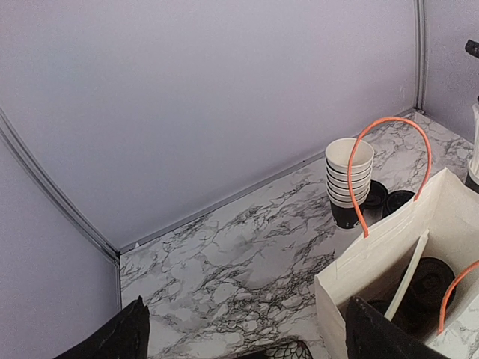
By how much, and which way, is the bag near column 444, row 207 off to the side of the gripper?
A) right: 255 mm B) left: 255 mm
Answer: A
Would a 200 mm advance of the TCP along its approach vector fall short of the bag near column 444, row 207?
A) Yes B) No
Answer: B
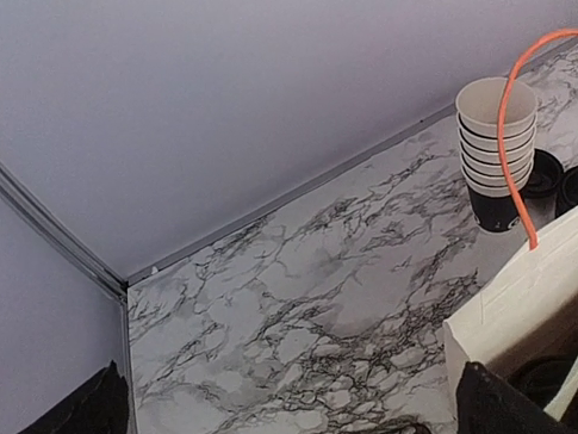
By how much, and which way, is the bag near column 535, row 304 off to the side of the gripper?
A) left: 163 mm B) right: 163 mm
Answer: B
Would a 200 mm advance of the TCP along its approach vector fall short of the bag near column 535, row 304?
A) Yes B) No
Answer: B
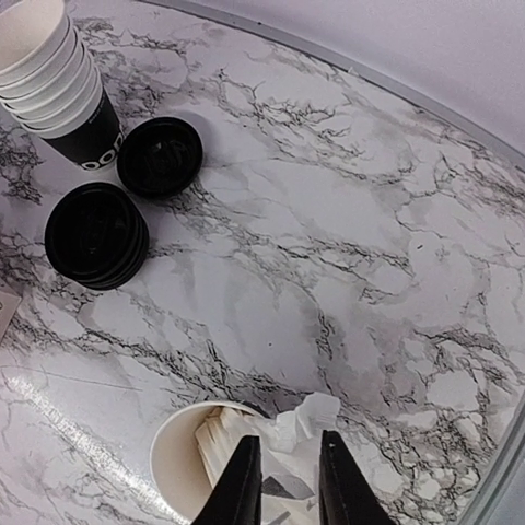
By how much, and which way, is the cup near column 22, row 38 off to the side of the gripper?
A) right: 215 mm B) left: 215 mm
Answer: B
Would a 90 mm advance of the TCP along its approach vector fall short of the cup near column 22, row 38?
A) Yes B) No
Answer: A
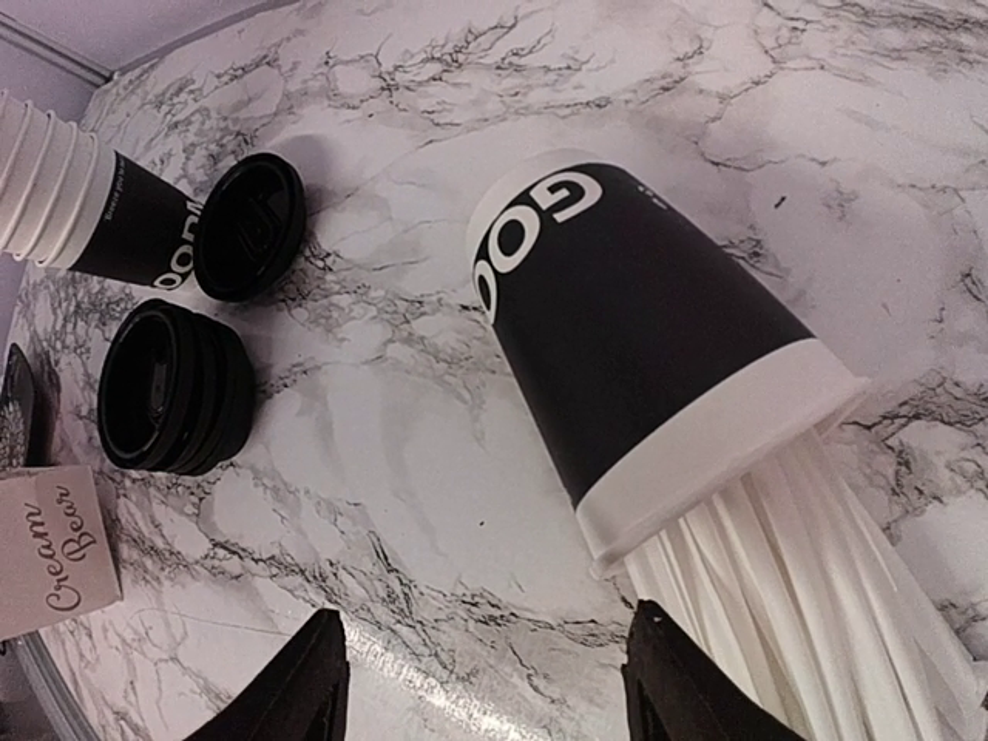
By how much, and which way, is the paper bag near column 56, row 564 off to the side of the gripper?
A) right: 296 mm B) left: 296 mm
Answer: B
Would a 79 mm advance of the TCP along its approach vector fall short of the paper bag?
A) Yes B) No
Answer: A
